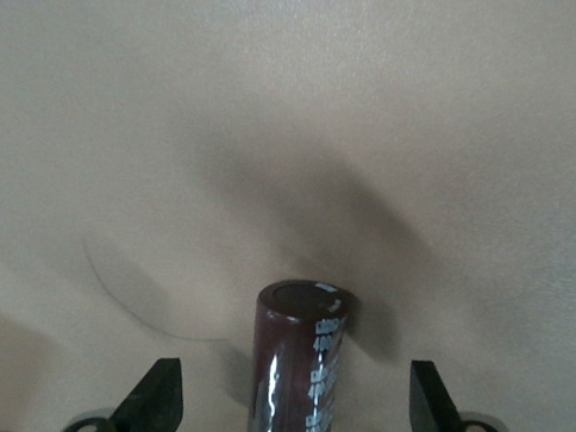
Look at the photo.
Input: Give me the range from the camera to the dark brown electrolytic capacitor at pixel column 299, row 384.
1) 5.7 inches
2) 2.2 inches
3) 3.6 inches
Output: 1
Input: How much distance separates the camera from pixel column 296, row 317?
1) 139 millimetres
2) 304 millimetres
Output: 1
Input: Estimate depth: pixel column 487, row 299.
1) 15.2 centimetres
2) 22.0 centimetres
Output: 1
